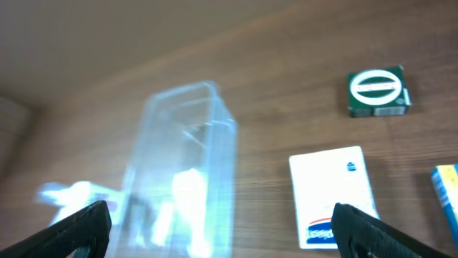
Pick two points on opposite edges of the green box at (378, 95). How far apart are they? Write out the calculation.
True size ≈ 6.6 cm
Edges: (374, 69), (381, 115)
Apparent size = √((381 - 374)² + (115 - 69)²) = 47 px
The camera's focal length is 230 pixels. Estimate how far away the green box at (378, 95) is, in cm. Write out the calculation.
Depth = focal length · true size / apparent size = 230 · 6.6 / 47 = 32.3 cm
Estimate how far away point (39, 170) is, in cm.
66.0
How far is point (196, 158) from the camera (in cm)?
42.1
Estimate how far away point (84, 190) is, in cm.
37.8
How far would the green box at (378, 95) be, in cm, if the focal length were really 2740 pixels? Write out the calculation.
Depth = focal length · true size / apparent size = 2740 · 6.6 / 47 = 384.8 cm
